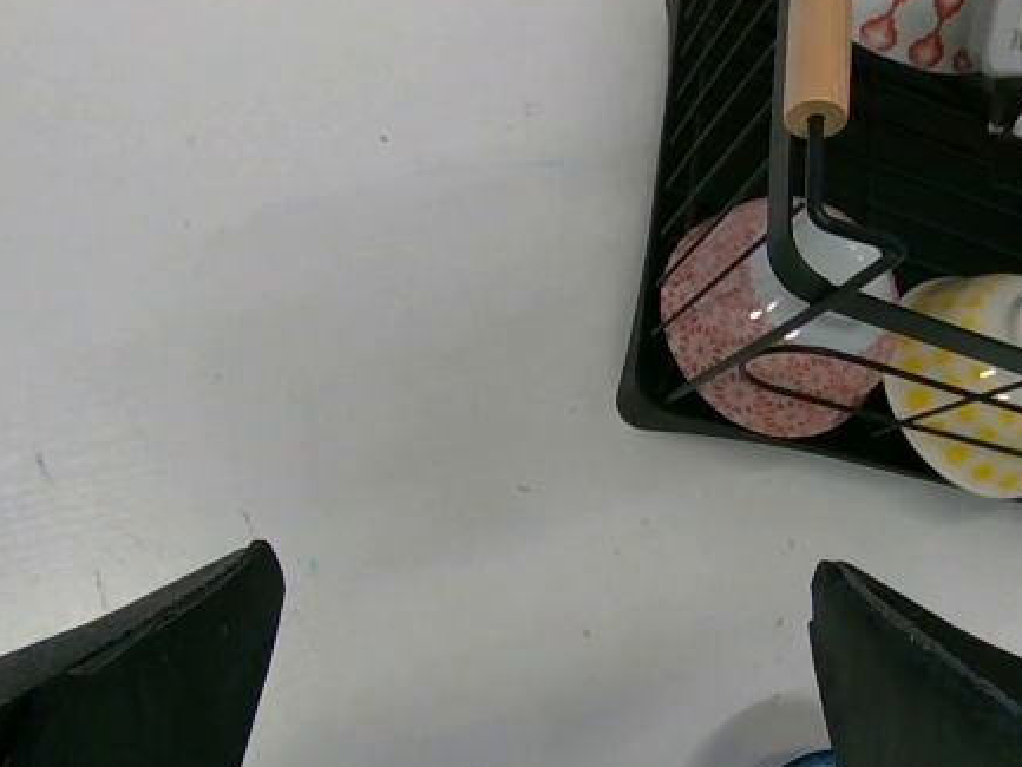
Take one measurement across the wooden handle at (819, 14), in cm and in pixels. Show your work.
Physical size ≈ 1.8 cm
Endpoints: (790, 14), (851, 15)
Apparent size = √((851 − 790)² + (15 − 14)²) = 61 px
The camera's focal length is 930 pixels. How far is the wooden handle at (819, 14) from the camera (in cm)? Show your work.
Distance = focal length × physical size ÷ apparent size = 930 × 1.8 ÷ 61 = 27.4 cm
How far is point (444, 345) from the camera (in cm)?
45.6
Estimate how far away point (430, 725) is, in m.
0.411
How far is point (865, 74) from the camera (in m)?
0.536
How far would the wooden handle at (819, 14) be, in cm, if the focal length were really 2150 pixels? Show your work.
Distance = focal length × physical size ÷ apparent size = 2150 × 1.8 ÷ 61 = 63.4 cm
